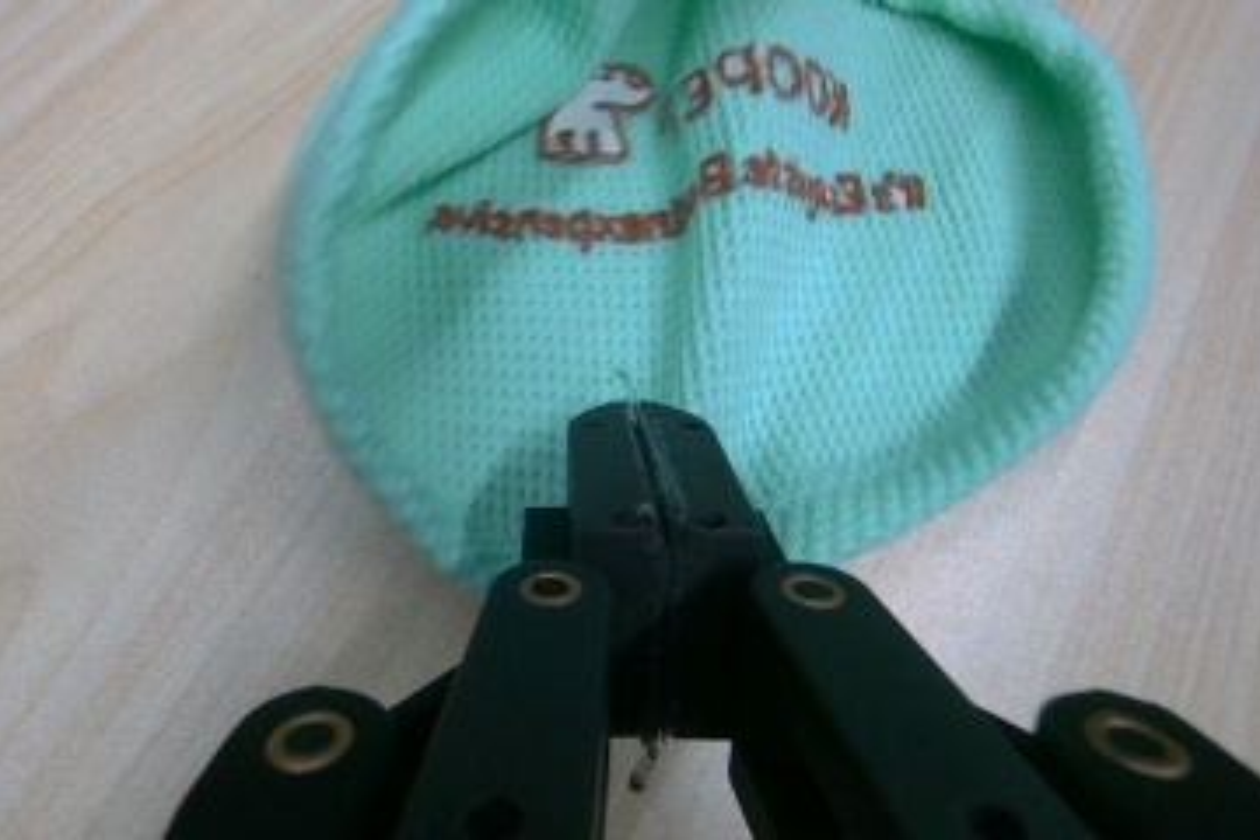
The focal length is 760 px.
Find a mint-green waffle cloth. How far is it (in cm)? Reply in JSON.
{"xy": [771, 215], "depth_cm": 10.5}
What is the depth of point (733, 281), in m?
0.101
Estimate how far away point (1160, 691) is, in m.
0.113
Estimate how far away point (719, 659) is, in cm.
7.6
